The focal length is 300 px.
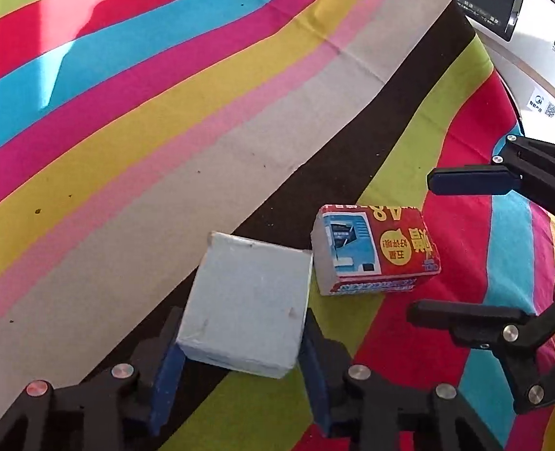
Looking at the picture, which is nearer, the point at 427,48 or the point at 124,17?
the point at 124,17

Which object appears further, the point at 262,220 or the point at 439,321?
the point at 262,220

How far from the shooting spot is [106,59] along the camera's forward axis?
0.653 feet

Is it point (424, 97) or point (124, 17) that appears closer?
point (124, 17)

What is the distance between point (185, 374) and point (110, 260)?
0.224ft

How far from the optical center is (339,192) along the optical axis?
19.0cm

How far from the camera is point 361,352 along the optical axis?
12.9 centimetres

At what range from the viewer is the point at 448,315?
0.335ft

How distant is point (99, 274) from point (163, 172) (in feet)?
0.245

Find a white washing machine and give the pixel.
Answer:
[496,11]

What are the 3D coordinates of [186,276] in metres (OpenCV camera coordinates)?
(-0.043, 0.024, 0.137)

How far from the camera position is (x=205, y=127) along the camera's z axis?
0.203 metres

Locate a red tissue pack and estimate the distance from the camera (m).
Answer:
(376, 250), 0.130 m

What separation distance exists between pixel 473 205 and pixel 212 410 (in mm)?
244

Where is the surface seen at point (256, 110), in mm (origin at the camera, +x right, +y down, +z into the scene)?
(-15, -91, 225)

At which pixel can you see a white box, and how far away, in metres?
[248,303], 0.098 metres

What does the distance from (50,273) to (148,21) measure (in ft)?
0.822

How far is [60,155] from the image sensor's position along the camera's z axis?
15.9cm

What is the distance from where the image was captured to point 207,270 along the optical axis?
0.333ft

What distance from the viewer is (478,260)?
0.594 feet
